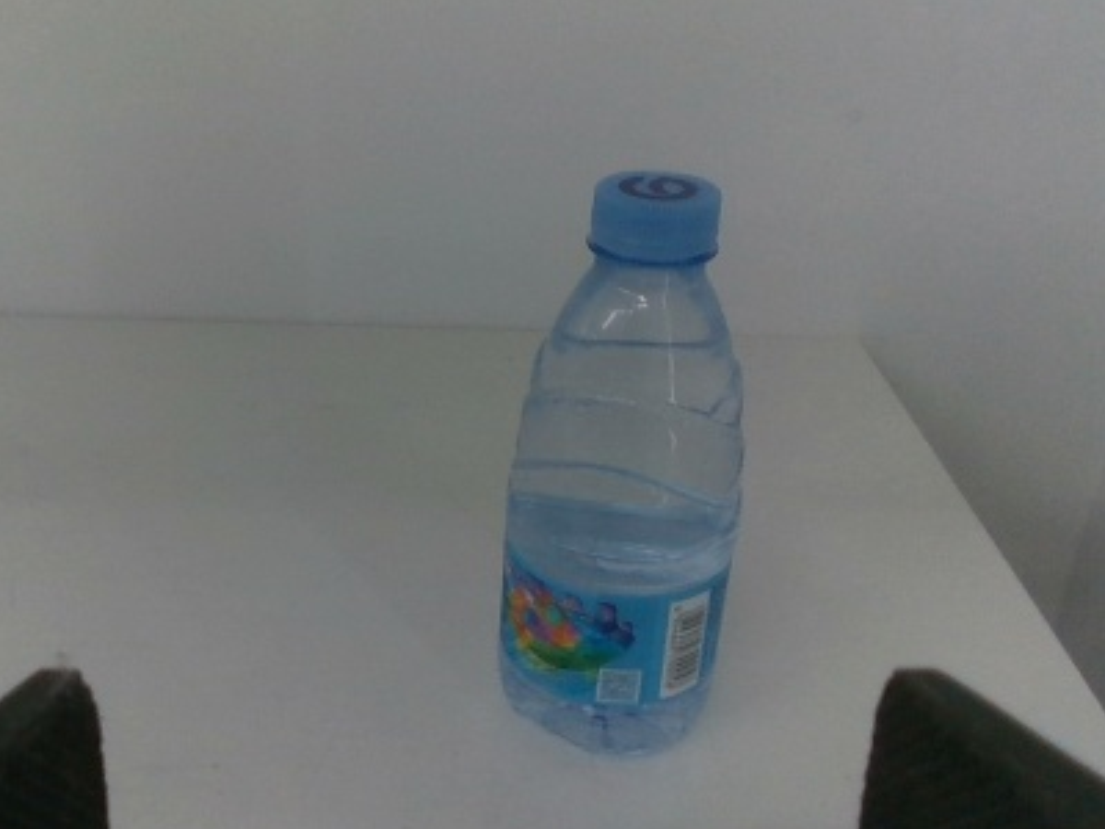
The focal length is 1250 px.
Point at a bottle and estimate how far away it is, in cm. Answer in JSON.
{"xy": [631, 443], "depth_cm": 32.4}
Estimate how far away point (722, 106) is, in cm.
59.1
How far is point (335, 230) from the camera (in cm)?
62.8
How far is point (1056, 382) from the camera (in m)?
0.66
